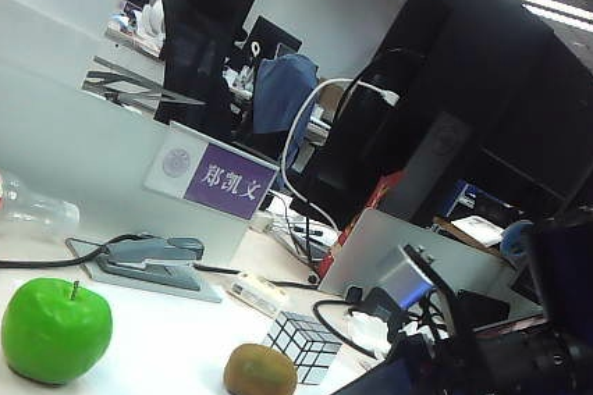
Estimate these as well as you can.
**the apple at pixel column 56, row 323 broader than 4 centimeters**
Yes

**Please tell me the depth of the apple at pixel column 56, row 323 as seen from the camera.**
45.4 centimeters

